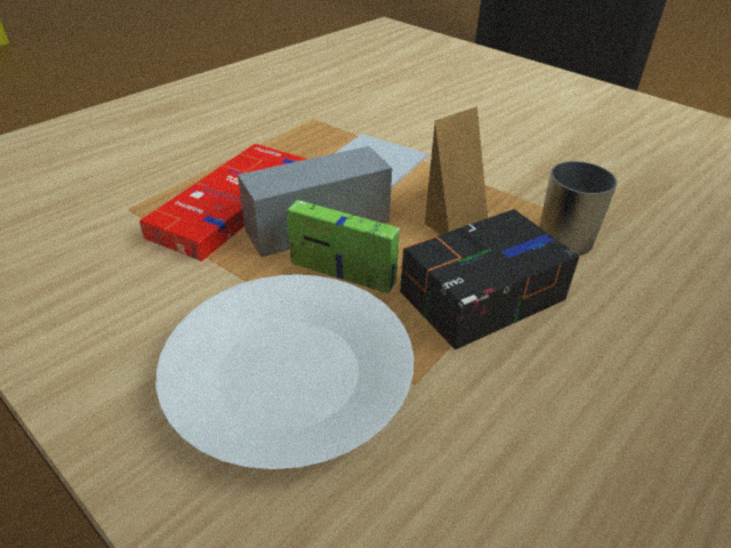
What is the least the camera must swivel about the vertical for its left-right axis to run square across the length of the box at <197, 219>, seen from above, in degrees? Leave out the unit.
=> 28
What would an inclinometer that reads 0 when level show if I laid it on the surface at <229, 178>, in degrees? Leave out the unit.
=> 0
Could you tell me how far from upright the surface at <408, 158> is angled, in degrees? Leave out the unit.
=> 90
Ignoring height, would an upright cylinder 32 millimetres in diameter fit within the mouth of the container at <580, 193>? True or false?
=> true
